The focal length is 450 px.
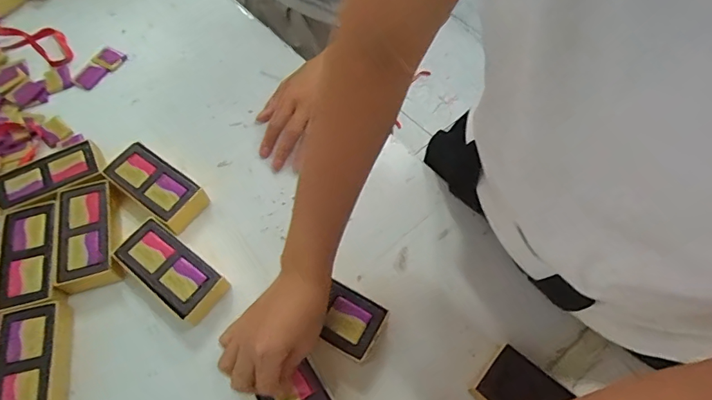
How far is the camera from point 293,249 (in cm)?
38.7

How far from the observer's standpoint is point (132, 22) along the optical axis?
667 millimetres

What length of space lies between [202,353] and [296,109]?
0.951 feet

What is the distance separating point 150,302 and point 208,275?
0.073 meters

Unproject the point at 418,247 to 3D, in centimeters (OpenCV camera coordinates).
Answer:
(6.8, 5.2, 49.3)

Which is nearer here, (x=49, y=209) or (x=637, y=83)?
(x=637, y=83)

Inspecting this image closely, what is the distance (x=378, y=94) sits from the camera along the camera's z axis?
0.343 m

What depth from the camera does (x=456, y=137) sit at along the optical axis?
1.630 ft

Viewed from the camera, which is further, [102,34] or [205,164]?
[102,34]

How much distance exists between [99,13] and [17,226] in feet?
1.200

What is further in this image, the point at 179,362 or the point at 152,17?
the point at 152,17

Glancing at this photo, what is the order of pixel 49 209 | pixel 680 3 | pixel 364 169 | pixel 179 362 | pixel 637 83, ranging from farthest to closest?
pixel 49 209 > pixel 179 362 > pixel 364 169 > pixel 637 83 > pixel 680 3

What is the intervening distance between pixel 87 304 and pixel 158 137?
213mm

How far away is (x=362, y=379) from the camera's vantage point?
1.415ft

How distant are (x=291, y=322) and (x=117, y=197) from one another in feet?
0.903

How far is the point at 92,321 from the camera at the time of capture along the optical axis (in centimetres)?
46.5

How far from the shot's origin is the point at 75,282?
464mm

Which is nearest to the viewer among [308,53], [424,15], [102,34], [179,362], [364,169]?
[424,15]

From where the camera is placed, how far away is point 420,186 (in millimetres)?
523

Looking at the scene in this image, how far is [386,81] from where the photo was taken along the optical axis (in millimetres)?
338

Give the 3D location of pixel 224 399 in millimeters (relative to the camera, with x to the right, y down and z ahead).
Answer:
(-124, 187, 424)

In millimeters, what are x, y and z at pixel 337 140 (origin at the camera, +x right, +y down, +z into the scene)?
(-15, -47, 357)

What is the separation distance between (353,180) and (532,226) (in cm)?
14.3
